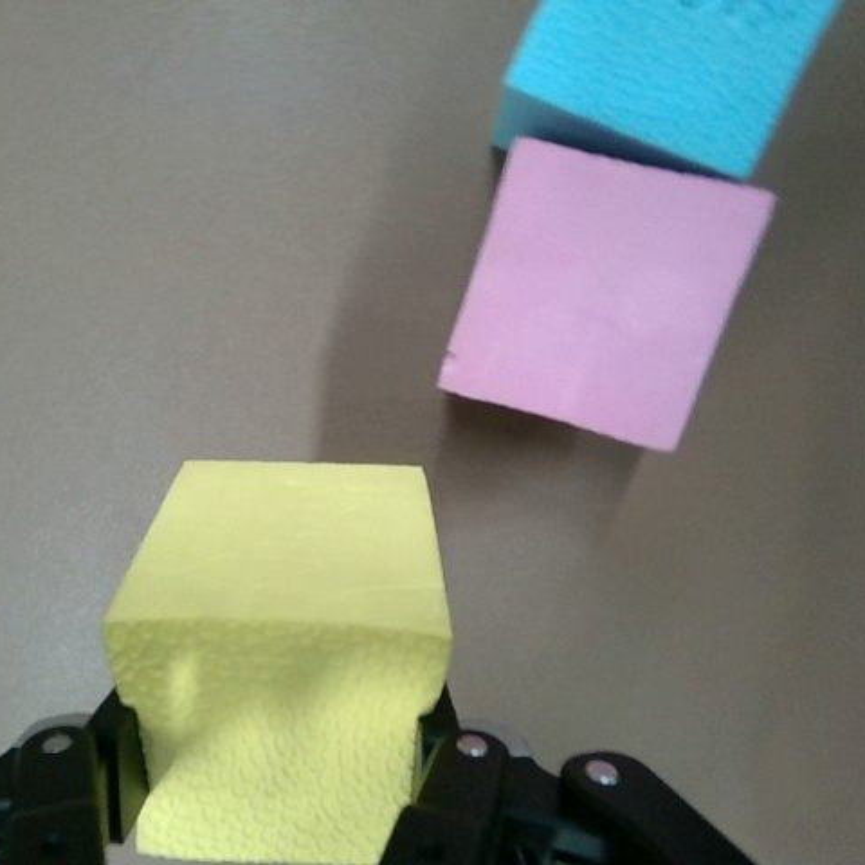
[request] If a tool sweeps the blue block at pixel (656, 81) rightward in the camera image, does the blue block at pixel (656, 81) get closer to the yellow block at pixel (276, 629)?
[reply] no
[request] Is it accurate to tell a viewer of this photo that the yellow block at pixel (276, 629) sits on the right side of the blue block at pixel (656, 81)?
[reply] no
